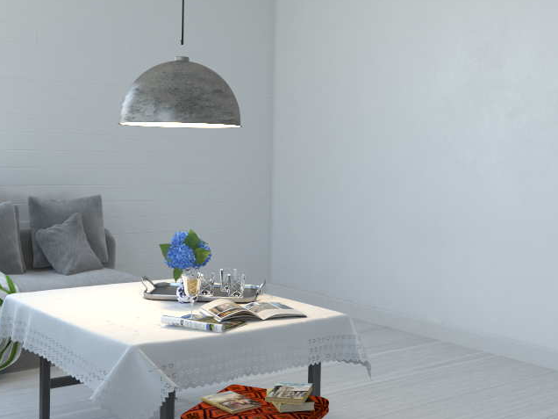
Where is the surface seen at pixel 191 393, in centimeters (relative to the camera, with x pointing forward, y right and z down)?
(477, -53, 111)

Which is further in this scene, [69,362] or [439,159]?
[439,159]

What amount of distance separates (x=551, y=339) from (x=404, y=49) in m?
2.62

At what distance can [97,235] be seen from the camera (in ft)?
20.8

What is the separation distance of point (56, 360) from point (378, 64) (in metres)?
4.26

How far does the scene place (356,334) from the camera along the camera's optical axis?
11.8 feet

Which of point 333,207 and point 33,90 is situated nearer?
point 33,90

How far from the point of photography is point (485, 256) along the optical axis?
5946mm

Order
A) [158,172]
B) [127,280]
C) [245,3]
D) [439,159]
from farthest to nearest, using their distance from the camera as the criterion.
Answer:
1. [245,3]
2. [158,172]
3. [439,159]
4. [127,280]

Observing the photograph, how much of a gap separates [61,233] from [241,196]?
2264 millimetres

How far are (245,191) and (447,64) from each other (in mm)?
2584

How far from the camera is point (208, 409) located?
2.75 meters

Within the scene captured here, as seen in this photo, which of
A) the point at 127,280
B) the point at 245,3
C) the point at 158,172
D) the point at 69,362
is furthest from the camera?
the point at 245,3

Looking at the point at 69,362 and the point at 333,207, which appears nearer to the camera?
the point at 69,362

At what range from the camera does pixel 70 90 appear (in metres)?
6.68

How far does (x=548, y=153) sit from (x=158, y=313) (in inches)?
126

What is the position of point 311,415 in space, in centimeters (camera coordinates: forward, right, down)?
(276, 12, 72)

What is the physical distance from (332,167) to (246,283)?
5.16ft

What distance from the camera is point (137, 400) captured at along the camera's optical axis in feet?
9.95

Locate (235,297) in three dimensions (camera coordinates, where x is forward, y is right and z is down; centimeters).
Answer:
(389, -22, 44)

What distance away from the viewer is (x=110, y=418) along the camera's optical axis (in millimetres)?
4289

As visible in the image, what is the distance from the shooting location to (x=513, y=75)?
5.69 meters

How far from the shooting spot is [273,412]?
2737mm
